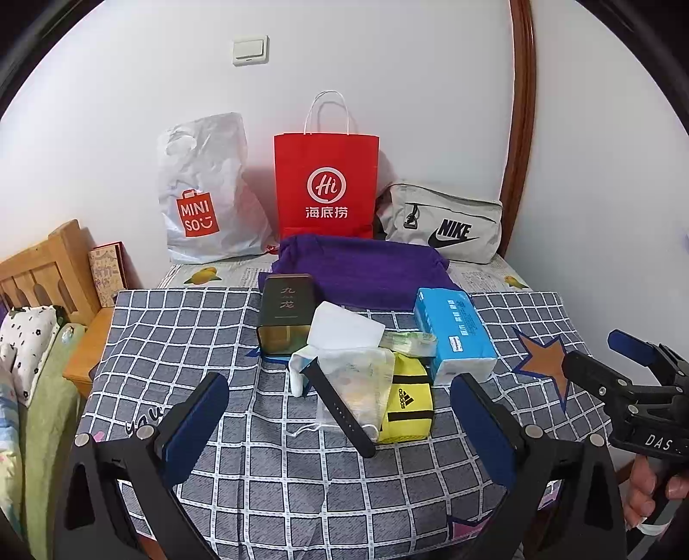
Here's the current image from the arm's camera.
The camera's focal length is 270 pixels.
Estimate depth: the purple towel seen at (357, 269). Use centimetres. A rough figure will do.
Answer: About 55 centimetres.
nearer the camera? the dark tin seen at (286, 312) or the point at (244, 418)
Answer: The point at (244, 418).
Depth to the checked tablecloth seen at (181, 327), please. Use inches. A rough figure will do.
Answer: About 15 inches.
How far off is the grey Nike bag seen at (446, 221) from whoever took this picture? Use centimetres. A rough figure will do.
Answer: About 58 centimetres.
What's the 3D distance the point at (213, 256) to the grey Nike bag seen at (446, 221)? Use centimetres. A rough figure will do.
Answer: About 55 centimetres.
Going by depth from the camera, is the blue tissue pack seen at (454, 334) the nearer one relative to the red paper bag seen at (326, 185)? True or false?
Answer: True.
